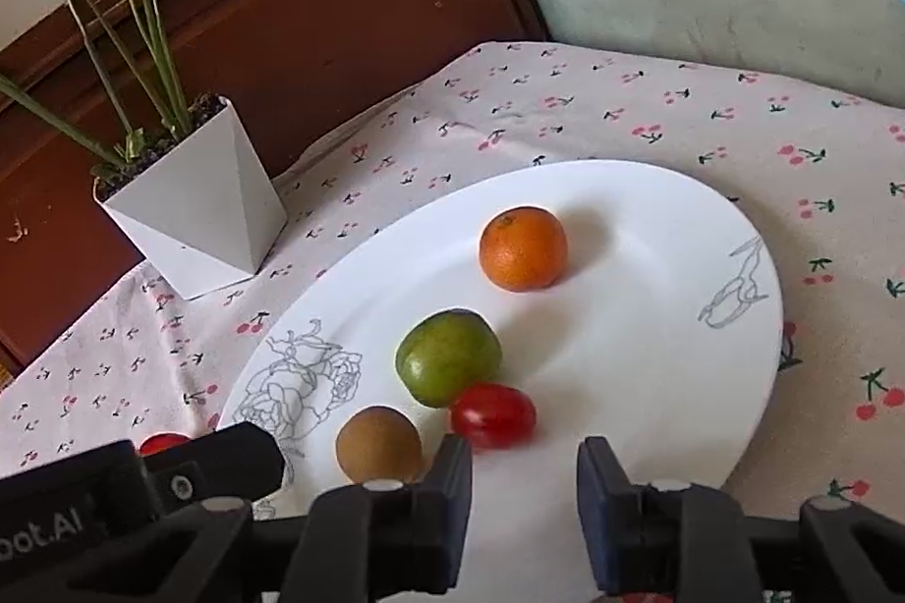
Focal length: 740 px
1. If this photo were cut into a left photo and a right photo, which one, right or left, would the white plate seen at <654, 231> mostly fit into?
right
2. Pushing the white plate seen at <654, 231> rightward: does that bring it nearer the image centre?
no
